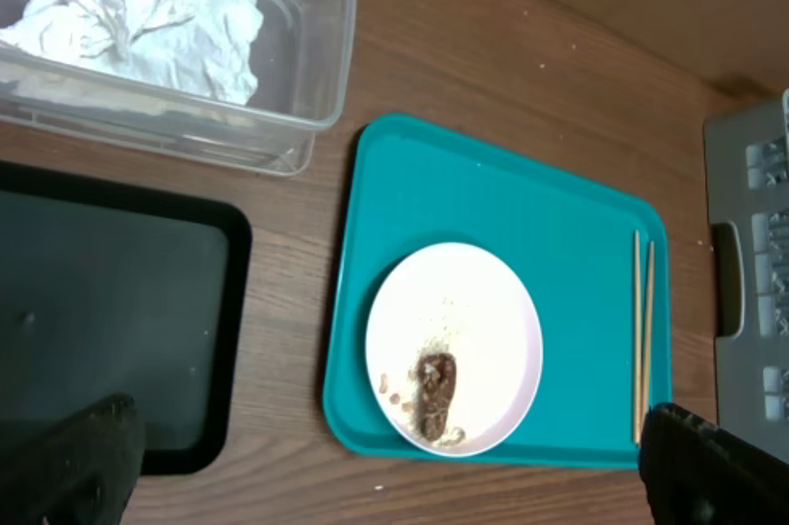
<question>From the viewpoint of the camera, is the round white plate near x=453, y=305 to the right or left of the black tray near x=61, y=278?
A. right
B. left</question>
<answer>A. right</answer>
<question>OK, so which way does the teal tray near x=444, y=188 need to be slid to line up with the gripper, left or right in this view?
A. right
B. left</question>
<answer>B. left</answer>
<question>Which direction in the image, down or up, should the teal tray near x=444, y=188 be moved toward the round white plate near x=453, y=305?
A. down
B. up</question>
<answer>A. down</answer>
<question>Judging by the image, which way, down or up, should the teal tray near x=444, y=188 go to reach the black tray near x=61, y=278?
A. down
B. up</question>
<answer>A. down</answer>
